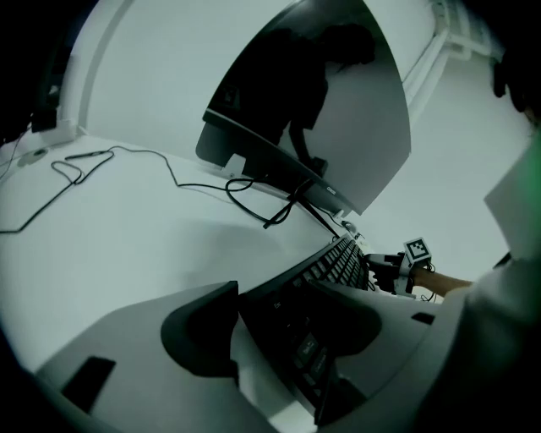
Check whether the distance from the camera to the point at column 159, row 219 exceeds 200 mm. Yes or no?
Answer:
no
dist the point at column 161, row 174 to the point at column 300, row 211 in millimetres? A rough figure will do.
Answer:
353 mm
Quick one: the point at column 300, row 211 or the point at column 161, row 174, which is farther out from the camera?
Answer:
the point at column 300, row 211
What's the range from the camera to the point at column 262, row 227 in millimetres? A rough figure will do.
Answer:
219 mm
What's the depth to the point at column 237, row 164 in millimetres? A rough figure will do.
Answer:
276 mm
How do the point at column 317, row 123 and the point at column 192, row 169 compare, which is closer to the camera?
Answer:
the point at column 317, row 123
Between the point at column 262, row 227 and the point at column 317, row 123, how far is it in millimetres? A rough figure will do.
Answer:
200 mm
